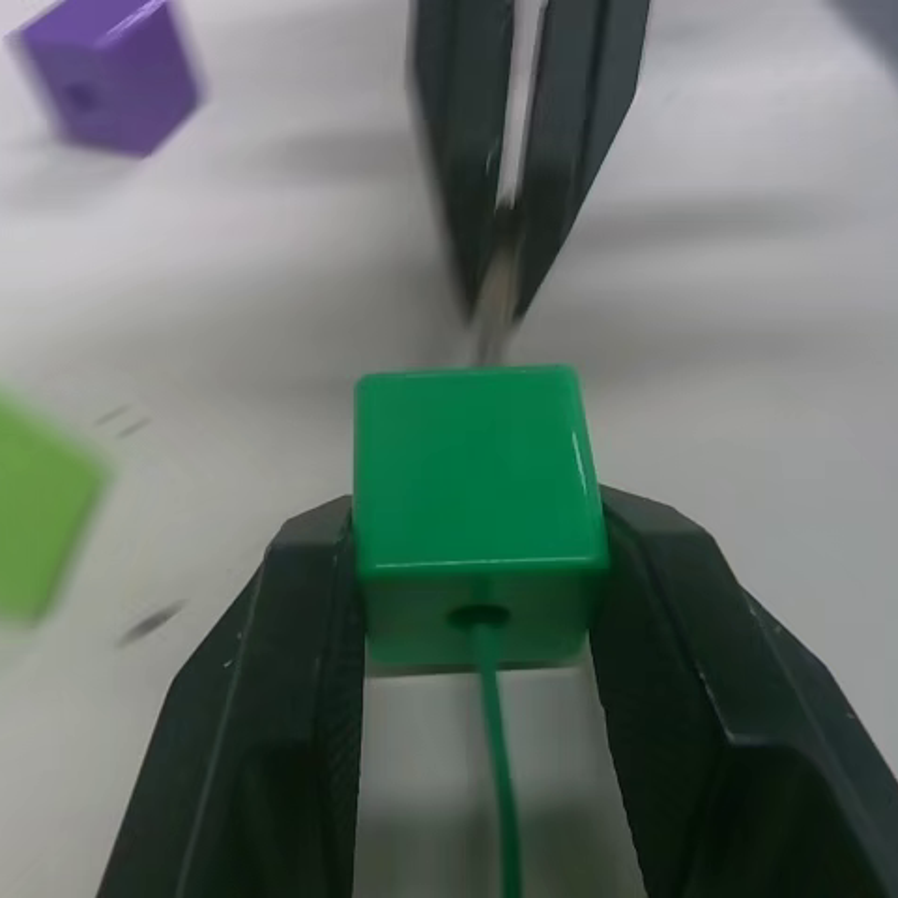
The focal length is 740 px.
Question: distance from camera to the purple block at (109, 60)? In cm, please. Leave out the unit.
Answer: 17

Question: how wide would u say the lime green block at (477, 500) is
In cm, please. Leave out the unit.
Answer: 3

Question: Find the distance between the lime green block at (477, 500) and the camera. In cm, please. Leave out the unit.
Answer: 8

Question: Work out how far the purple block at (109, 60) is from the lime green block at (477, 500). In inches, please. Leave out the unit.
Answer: 6

